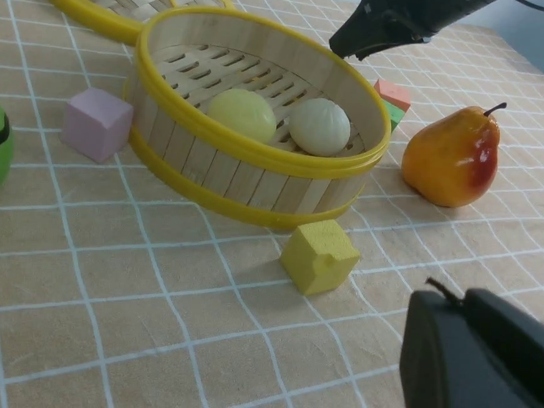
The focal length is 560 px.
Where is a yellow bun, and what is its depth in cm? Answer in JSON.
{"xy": [241, 115], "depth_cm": 41.6}
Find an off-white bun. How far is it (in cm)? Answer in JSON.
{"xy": [320, 126], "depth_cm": 44.1}
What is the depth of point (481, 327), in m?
0.099
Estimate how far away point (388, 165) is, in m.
0.546
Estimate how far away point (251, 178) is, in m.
0.390
